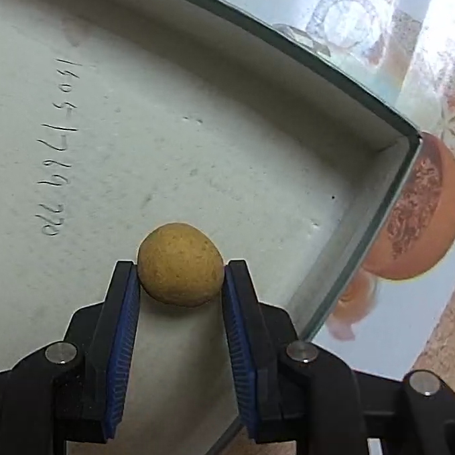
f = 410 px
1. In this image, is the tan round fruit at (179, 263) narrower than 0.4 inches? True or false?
False.
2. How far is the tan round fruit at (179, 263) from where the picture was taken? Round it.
~4 inches.
